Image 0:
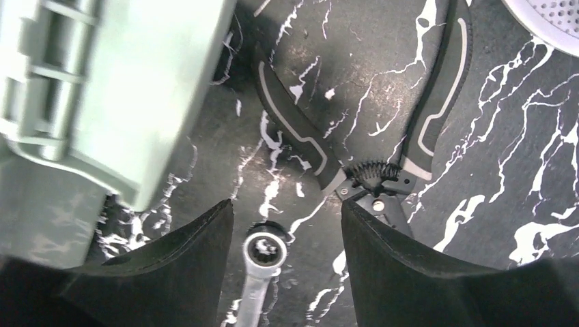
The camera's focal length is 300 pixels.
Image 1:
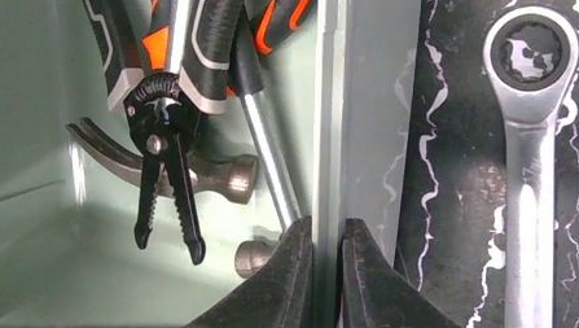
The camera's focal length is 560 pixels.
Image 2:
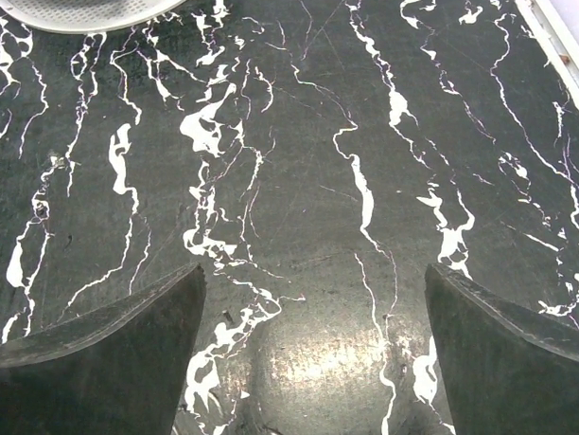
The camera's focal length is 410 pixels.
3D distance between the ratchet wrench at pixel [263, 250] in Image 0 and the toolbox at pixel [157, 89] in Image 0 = 15.8 centimeters
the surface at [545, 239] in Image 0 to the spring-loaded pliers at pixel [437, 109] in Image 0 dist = 12.6 centimeters
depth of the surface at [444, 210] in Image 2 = 22.5 centimeters
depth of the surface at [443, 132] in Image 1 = 21.7 centimeters
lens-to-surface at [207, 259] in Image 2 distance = 22.7 centimeters
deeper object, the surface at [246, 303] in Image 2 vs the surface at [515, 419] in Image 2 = the surface at [246, 303] in Image 2
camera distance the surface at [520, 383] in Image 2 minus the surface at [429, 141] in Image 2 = -17.0 centimeters
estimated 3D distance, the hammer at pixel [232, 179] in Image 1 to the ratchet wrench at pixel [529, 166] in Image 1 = 11.5 centimeters
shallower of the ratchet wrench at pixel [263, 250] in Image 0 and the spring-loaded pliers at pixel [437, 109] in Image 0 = the spring-loaded pliers
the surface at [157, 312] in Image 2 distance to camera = 10.6 centimeters
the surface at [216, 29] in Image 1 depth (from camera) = 19.0 centimeters
